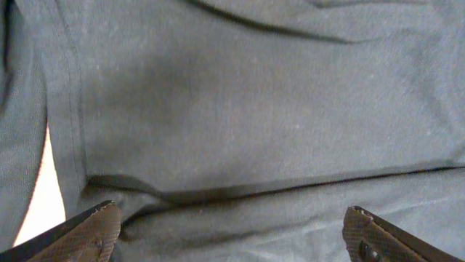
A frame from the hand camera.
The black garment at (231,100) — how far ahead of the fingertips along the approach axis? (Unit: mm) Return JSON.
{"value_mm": 98}
